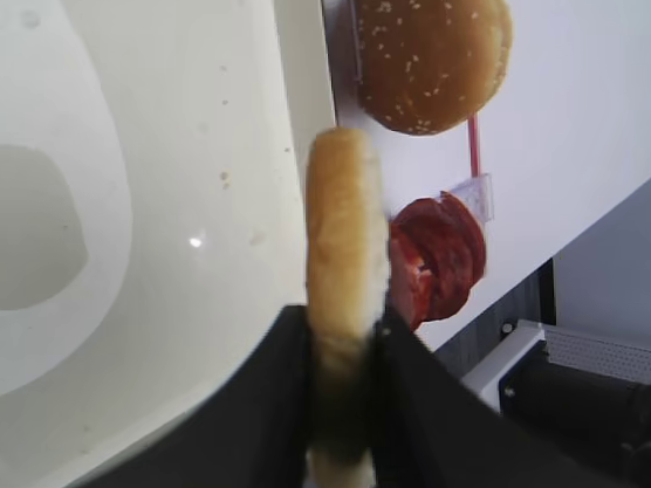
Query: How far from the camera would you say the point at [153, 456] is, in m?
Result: 0.067
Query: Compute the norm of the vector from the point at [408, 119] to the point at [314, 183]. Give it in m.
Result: 0.181
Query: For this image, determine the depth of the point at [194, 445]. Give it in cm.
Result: 7.0
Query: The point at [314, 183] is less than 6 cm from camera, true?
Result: No.
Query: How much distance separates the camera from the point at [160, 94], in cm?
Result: 24.0
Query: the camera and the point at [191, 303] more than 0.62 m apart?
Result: No.
